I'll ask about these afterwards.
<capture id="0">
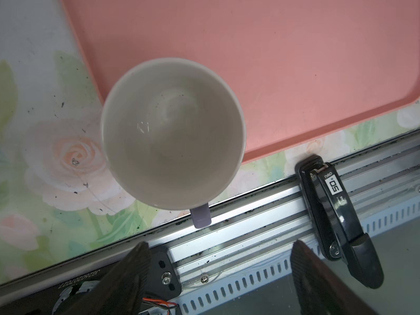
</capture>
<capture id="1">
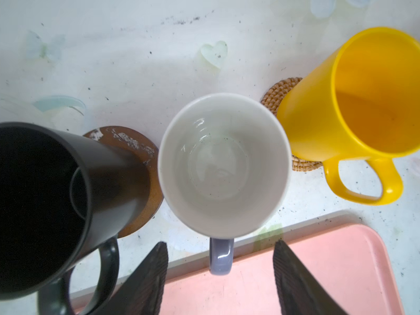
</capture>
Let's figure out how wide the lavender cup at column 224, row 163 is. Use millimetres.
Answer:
85 mm
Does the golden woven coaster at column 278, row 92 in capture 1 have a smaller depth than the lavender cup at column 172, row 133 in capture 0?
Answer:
no
